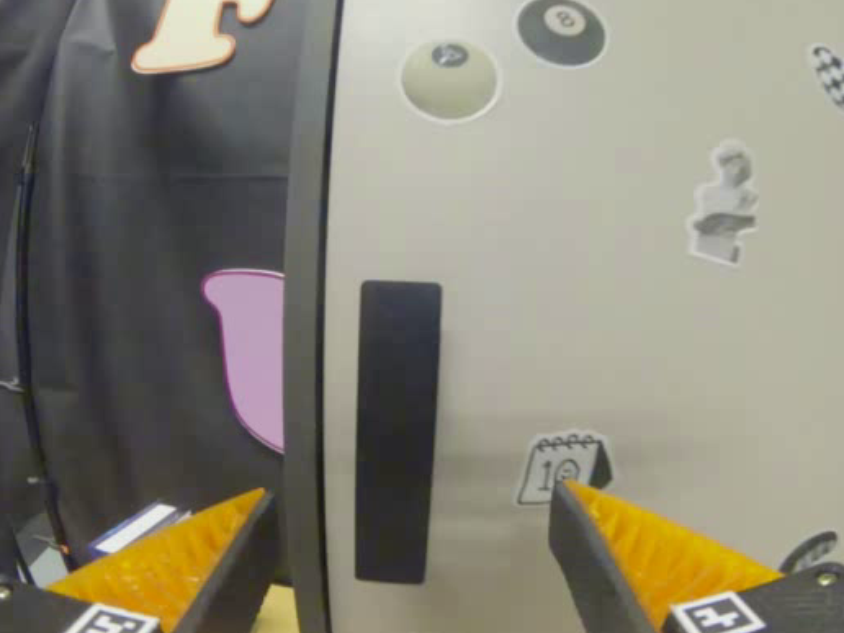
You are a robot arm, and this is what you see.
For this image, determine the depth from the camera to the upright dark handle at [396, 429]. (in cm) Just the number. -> 21.4
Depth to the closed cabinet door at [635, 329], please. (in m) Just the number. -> 0.209
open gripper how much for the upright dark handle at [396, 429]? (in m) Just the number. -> 0.033
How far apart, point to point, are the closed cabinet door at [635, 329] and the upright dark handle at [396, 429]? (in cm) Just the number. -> 11.0
